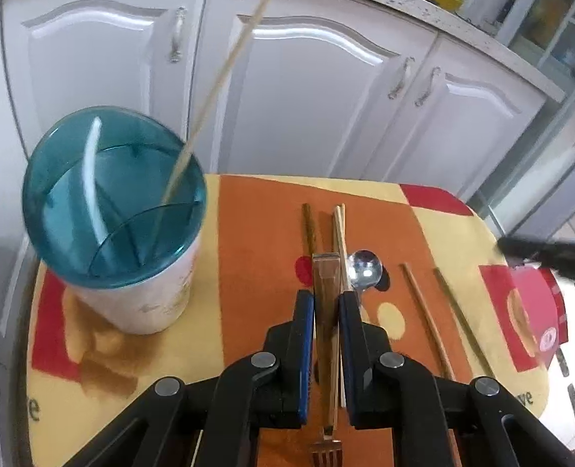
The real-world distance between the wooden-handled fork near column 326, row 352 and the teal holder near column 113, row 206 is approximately 184 mm.
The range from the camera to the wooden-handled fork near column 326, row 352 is 120 mm.
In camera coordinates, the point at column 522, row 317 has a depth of 339 mm.
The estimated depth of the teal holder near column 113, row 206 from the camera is 208 mm.
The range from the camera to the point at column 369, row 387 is 72 mm.
